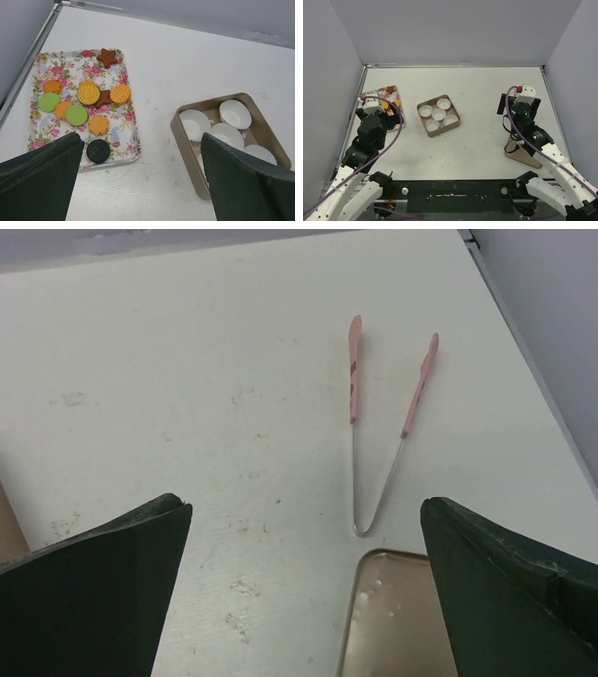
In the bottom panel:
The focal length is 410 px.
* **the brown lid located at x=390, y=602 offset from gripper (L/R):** right 7.2 cm
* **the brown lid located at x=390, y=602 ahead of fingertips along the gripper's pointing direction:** 4.5 cm
